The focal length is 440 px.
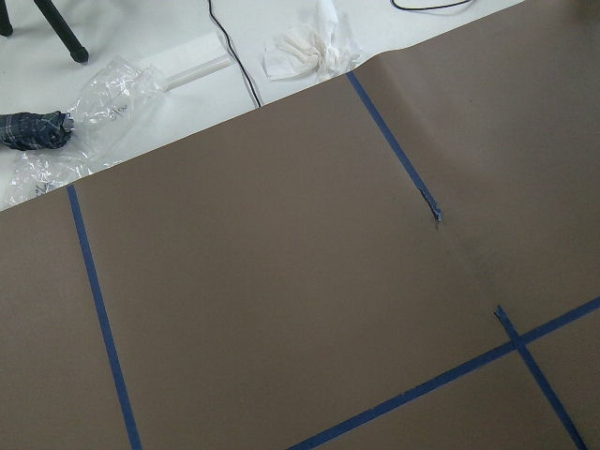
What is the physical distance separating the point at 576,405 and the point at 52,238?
60.5 centimetres

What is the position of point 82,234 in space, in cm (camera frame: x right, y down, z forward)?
(-26.6, 0.9, 53.0)

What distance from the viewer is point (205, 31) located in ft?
2.53

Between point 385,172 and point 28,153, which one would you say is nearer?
point 385,172

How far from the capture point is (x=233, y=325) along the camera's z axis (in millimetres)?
477

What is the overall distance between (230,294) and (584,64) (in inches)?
21.44

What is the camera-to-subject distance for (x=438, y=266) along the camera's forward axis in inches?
19.13

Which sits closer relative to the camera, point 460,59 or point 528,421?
point 528,421

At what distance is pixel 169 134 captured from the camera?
694 mm

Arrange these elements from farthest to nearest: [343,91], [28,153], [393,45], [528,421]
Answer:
[393,45]
[28,153]
[343,91]
[528,421]

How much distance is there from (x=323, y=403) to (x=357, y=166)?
10.87 inches

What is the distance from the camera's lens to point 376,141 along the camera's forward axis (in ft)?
1.81

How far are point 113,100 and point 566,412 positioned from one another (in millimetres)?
732

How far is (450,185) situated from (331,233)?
0.15m

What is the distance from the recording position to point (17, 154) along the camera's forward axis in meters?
0.68

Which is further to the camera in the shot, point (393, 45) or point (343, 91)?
point (393, 45)

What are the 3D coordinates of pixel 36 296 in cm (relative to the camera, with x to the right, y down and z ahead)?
(-30.6, 8.0, 50.4)

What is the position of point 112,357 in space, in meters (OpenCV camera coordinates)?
(-0.203, 0.141, 0.473)

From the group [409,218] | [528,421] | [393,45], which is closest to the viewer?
[528,421]

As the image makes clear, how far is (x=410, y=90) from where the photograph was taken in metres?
0.57

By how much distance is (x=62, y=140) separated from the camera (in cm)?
66.5

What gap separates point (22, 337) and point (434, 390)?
45.2cm

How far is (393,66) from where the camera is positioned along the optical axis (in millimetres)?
592
